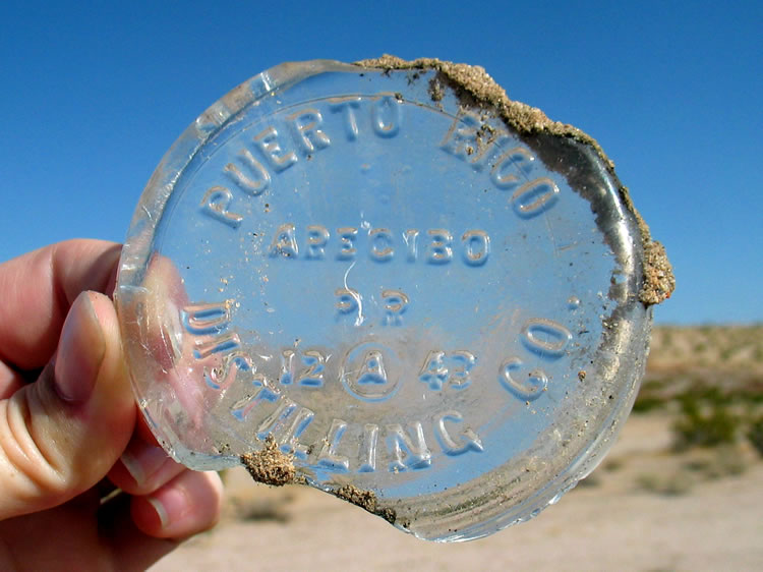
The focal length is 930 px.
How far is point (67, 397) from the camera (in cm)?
13.7
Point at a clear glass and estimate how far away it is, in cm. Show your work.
Position in the image: (385, 297)
Edges: (136, 220), (641, 375)
Apparent size = √((641 - 136)² + (375 - 220)²) = 528 px
Real size ≈ 7.5 cm
Distance = focal length × real size / apparent size = 930 × 7.5 / 528 = 13.2 cm
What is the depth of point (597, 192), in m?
0.128
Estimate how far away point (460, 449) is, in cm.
13.2
